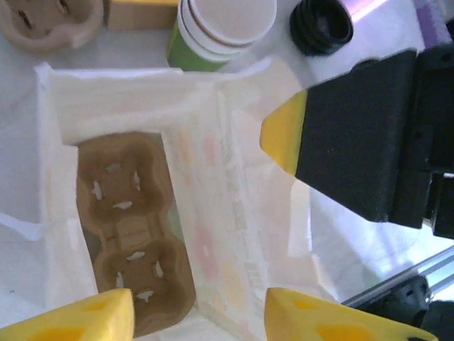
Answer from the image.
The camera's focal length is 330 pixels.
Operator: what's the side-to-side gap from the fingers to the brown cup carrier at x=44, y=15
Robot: 16.8 centimeters to the left
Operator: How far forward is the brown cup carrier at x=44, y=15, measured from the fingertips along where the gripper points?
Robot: Approximately 33.9 centimeters
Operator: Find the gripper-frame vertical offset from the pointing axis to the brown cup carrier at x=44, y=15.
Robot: 7.8 centimeters up
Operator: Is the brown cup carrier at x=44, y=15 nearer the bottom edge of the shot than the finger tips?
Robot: No
